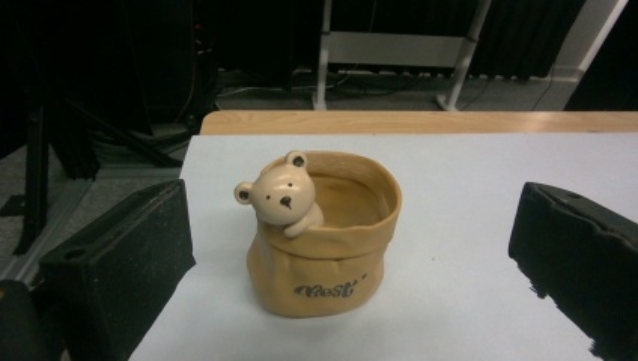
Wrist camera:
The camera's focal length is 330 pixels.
- depth reading for point (297,92) (centimetres): 193.6
- dist point (401,257) to the pot at (327,232) (centimetres): 11.1
- the pot at (327,232) distance from viewpoint (centimetres): 15.3
